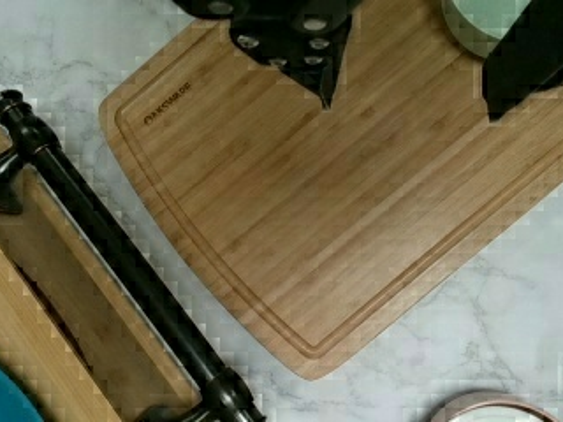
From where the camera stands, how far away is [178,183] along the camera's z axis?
449mm

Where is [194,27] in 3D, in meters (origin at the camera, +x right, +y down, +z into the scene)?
(-0.074, -0.156, 0.464)

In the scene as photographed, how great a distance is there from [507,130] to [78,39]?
372 mm

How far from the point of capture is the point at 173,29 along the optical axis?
18.59 inches

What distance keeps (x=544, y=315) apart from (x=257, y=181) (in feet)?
0.813

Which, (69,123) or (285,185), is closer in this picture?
(285,185)

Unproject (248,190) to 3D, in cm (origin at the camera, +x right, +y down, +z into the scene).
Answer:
(-2.6, -1.6, 44.1)

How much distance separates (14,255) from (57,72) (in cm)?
19.6

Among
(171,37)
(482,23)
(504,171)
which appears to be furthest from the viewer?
(171,37)

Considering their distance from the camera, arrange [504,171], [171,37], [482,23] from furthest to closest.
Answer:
[171,37] → [504,171] → [482,23]

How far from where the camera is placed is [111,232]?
0.377 metres

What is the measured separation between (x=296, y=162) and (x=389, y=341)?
0.161 meters

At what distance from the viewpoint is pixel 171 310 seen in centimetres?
36.7

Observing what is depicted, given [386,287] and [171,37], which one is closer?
[386,287]

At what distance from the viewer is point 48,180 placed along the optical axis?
39.2 centimetres

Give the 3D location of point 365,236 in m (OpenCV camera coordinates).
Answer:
(0.066, 0.020, 0.425)

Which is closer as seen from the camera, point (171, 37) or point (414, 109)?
point (414, 109)

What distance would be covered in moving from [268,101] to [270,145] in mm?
37

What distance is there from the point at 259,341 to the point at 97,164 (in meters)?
0.203

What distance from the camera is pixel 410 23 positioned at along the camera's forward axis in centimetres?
43.4

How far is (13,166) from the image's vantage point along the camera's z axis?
1.303 ft

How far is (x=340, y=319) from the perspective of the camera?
419mm

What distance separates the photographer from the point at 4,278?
1.090 feet
